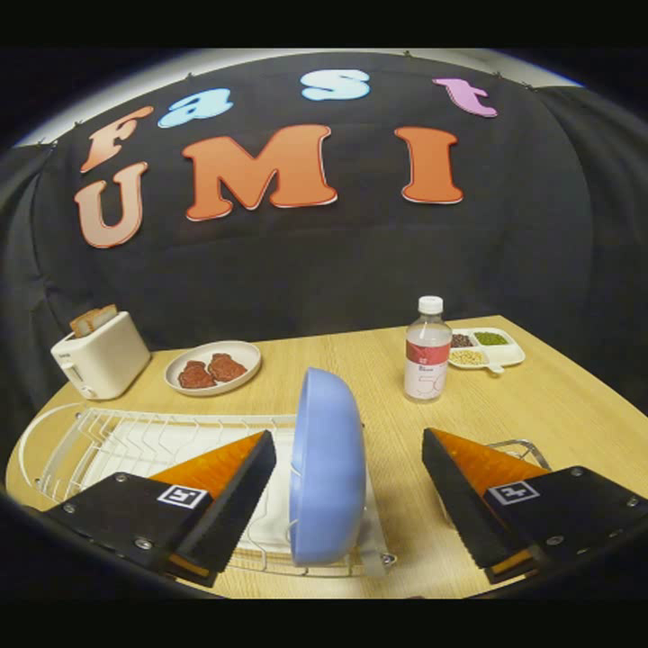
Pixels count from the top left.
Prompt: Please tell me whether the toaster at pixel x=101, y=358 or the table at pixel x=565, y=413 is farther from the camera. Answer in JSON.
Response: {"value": "toaster"}

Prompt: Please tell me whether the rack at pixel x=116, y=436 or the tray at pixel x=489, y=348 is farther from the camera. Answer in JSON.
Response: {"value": "tray"}

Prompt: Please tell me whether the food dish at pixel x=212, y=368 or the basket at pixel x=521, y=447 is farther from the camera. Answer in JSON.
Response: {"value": "food dish"}

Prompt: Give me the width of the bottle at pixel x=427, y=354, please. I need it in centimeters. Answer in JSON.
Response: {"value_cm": 5.8}

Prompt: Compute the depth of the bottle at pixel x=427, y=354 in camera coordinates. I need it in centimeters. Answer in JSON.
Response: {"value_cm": 36.4}

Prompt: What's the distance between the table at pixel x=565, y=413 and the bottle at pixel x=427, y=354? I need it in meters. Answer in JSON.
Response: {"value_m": 0.246}

